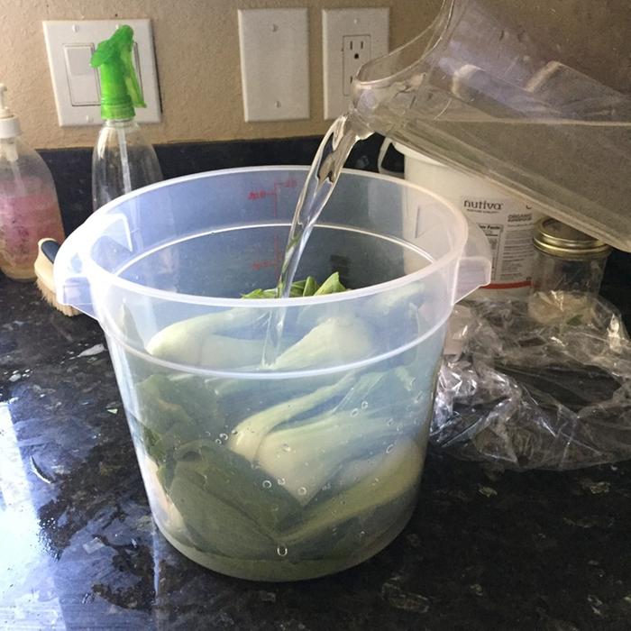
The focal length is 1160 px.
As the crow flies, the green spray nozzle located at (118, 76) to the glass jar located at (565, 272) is 52 centimetres.
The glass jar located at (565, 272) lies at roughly 123 centimetres from the camera.
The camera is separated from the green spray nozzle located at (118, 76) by 122 centimetres.
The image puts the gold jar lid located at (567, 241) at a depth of 120 centimetres.
